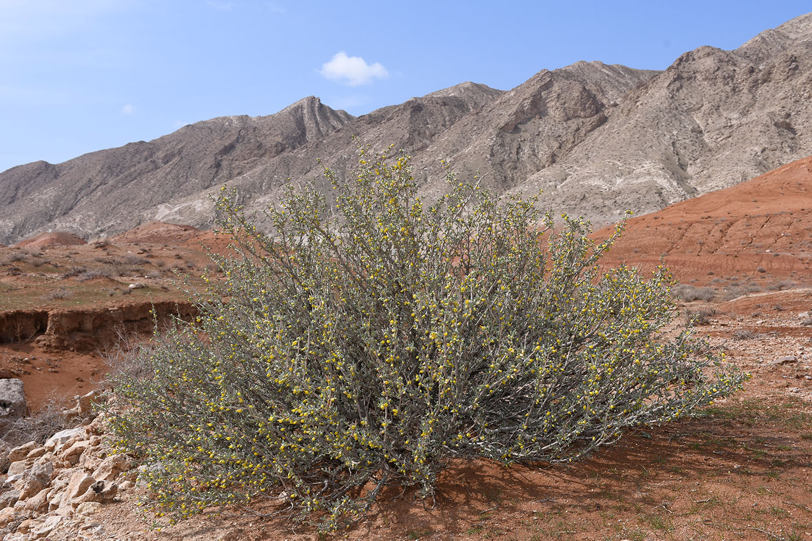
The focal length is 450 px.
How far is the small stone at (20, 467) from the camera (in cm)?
629.7
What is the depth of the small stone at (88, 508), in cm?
461.7
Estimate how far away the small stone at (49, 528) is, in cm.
454.3
